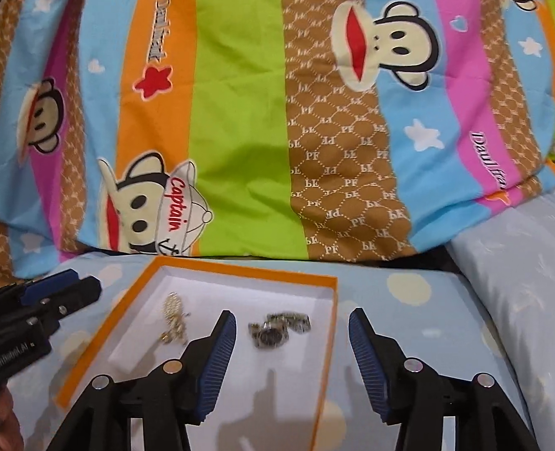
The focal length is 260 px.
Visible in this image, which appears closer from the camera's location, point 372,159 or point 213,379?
point 213,379

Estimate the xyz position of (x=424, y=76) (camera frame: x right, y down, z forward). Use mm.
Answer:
(236, -257, 329)

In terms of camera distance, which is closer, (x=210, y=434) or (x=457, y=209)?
(x=210, y=434)

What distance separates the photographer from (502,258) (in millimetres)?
210

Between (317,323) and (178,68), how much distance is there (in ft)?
1.408

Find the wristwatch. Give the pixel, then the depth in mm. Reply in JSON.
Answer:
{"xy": [278, 328], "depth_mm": 210}

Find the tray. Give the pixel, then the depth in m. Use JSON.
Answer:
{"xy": [249, 273], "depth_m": 0.259}

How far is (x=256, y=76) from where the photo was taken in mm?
347

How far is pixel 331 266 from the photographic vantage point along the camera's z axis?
11.52 inches

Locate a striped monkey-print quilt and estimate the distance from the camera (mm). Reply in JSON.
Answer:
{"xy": [249, 118], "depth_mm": 345}

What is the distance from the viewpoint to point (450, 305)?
0.714ft

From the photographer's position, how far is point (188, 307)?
24.9cm

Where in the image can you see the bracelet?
[175, 320]

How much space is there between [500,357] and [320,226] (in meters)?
0.267

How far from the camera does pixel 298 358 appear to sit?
194mm

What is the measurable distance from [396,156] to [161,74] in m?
0.393

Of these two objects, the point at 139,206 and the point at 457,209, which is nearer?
the point at 457,209

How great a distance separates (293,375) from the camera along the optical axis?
0.180 meters

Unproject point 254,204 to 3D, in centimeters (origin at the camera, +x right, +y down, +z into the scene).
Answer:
(-3.3, -3.0, 36.7)

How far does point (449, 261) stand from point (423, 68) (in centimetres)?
31.8

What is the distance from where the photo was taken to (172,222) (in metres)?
0.367
